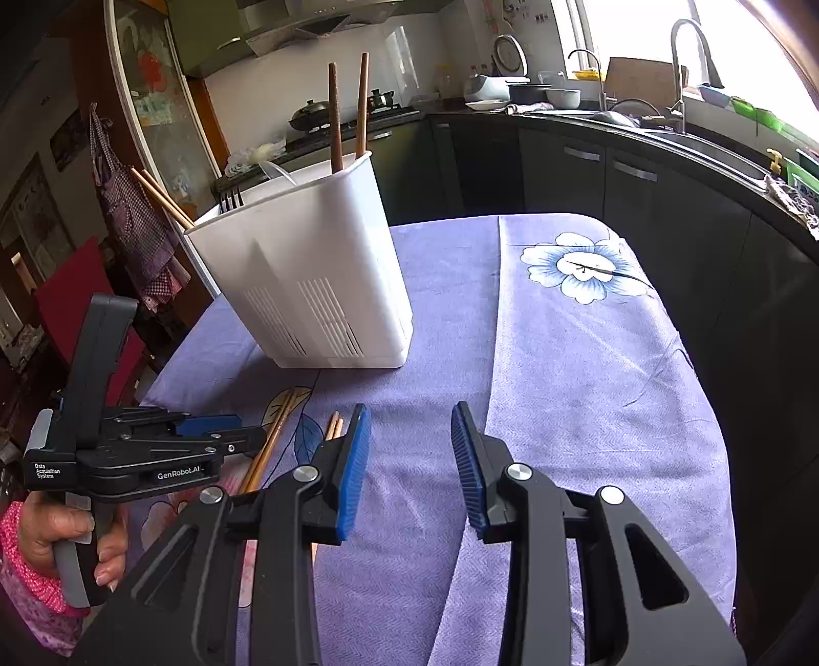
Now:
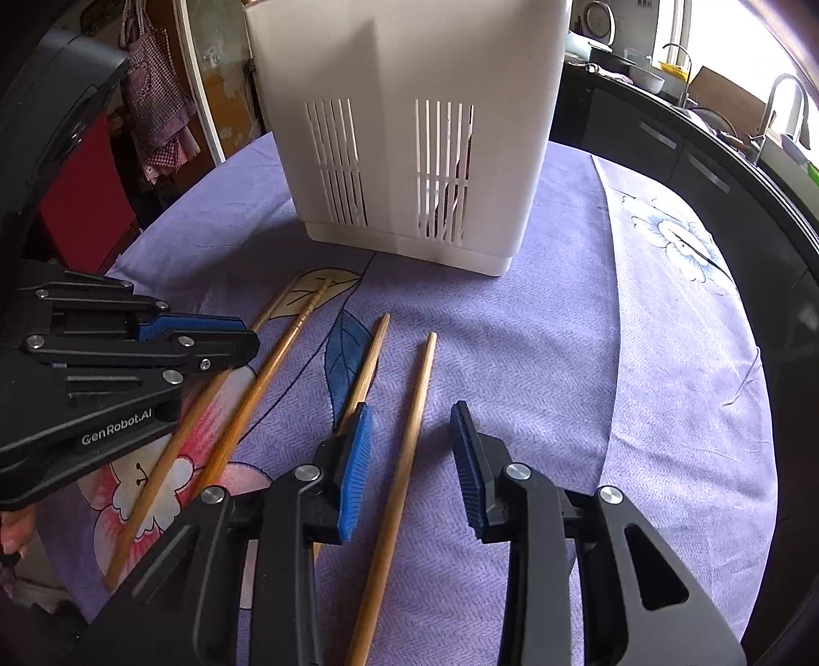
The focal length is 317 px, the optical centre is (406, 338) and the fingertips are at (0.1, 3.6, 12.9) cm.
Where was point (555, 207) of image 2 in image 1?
[453, 290]
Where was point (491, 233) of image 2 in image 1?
[378, 344]
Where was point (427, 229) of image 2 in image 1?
[340, 351]
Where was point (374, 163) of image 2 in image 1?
[294, 321]
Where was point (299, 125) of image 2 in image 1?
[246, 304]
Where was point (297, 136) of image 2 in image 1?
[248, 310]
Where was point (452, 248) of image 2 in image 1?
[361, 358]
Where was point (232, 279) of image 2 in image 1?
[234, 405]
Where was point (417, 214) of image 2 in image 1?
[331, 344]
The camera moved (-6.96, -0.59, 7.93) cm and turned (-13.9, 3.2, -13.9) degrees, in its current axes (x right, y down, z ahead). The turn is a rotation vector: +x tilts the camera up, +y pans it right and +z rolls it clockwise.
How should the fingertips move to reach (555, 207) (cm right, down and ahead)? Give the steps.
In image 1: (453, 290)
Lens distortion: too large to triangulate
Estimated depth ≈ 21.5 cm
Right of the camera ≈ 11.8 cm
Down from the camera ≈ -10.3 cm
From the fingertips = (right, down, depth) - fingertips = (11.8, -10.3, 21.5) - (0.1, 3.6, 12.9) = (11.7, -13.9, 8.6) cm
Would closing now pinch that exact spot? no
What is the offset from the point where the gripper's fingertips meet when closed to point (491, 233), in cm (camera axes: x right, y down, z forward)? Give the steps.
In image 1: (378, 344)
Lens distortion: small
Corrected for the turn = (378, 344) rotated by (13.9, -3.2, 13.9) degrees = (368, 257)
Disparity in x = 368 - 491 = -123 px
Pixels from centre = 368 - 406 = -38 px
Depth = (focal length * move right - pixels from centre * move ahead) / disparity = (317 * (-6.96) - (-38) * 7.93) / (-123) = (-2206.32 - (-301.34)) / (-123) = -1904.98 / (-123) = 15.5 cm
Right of the camera ≈ 4.4 cm
Down from the camera ≈ -5.5 cm
From the fingertips = (right, down, depth) - fingertips = (4.4, -5.5, 15.5) - (0.1, 3.6, 12.9) = (4.3, -9.1, 2.6) cm
Would closing now pinch that exact spot? no
